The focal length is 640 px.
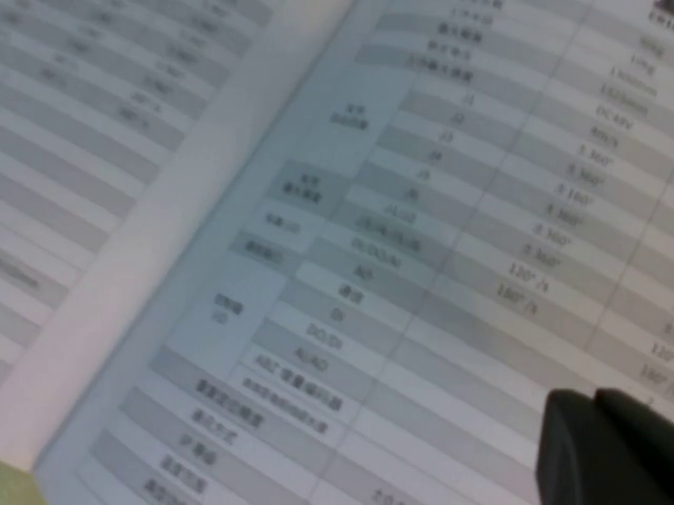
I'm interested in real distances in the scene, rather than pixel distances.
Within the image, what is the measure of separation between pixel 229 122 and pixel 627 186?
11.8 cm

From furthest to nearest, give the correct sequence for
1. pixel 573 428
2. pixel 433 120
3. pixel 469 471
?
pixel 433 120 → pixel 469 471 → pixel 573 428

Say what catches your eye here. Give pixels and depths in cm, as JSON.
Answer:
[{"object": "book", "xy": [348, 210], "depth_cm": 18.4}]

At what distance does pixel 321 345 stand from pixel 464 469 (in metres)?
0.048

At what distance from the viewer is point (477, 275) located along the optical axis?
0.175 meters

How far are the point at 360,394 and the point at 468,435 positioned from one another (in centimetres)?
2.9

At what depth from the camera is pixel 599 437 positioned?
0.096m

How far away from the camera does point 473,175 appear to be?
0.604ft

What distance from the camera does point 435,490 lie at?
0.525 ft

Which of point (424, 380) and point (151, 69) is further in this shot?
point (151, 69)

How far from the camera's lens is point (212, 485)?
16.4 cm

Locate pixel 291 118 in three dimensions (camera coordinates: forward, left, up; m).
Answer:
(0.196, 0.013, 0.045)

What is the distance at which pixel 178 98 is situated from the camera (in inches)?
7.93

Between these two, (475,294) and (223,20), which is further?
(223,20)

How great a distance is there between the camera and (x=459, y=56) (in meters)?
0.196

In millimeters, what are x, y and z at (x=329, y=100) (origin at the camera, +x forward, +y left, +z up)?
(197, 2, 51)

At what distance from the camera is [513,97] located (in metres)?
0.191

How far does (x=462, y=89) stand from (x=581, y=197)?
0.047 metres
